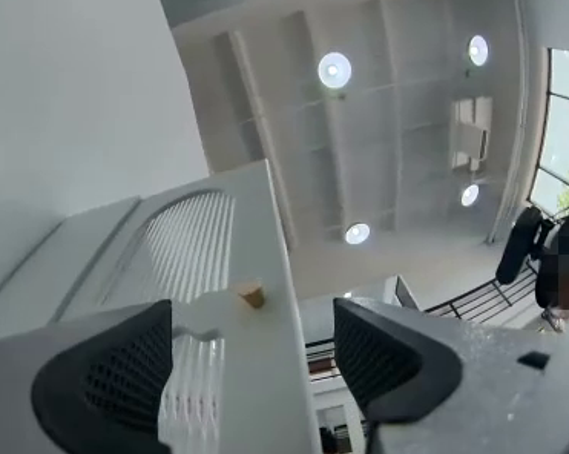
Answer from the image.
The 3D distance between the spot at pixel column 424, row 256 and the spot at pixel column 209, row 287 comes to 6.55 m.
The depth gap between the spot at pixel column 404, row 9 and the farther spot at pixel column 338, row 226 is 2.80 m.
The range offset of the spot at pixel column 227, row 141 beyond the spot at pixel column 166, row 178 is 3.26 m.
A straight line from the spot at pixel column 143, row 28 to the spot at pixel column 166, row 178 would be 1.05 m long.
